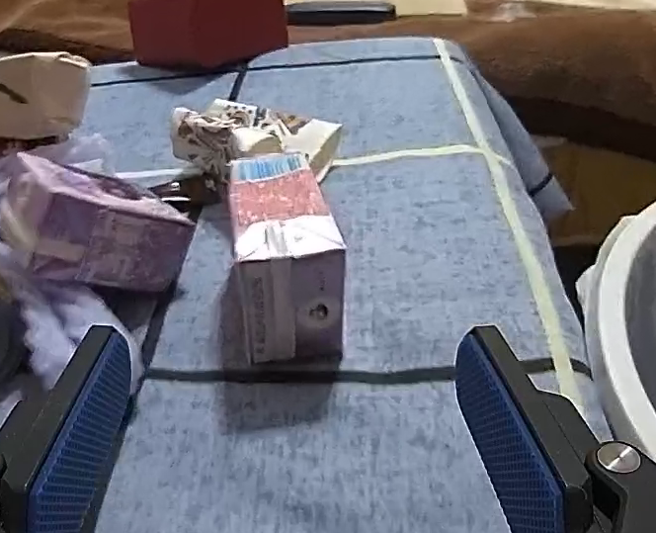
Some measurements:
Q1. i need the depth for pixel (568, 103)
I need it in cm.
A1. around 58.7 cm

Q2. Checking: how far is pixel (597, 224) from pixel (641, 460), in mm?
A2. around 633 mm

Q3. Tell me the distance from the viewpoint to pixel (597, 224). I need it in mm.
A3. around 650 mm

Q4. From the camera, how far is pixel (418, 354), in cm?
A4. around 22.7 cm

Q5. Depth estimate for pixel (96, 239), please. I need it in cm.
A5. around 22.5 cm

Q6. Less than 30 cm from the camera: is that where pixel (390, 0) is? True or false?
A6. false

